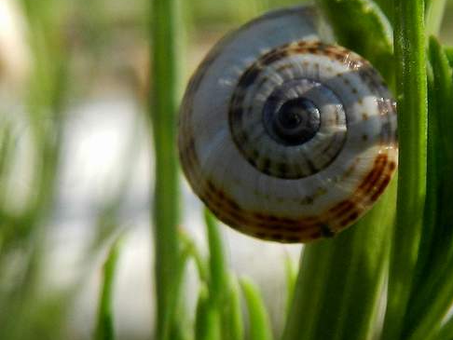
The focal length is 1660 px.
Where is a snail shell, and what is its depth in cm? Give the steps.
Position in the image: (287, 129)
Edge pixels: (238, 29), (335, 233)
Span in the image = √((335 − 238)² + (233 − 29)²) = 226 px
True span ≈ 1.4 cm
Distance = focal length × true span ÷ span in the image = 1660 × 1.4 ÷ 226 = 10.3 cm
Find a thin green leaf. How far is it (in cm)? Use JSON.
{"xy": [405, 80], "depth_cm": 8.5}
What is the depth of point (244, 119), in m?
0.102
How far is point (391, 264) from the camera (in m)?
0.091
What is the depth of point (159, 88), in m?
0.102
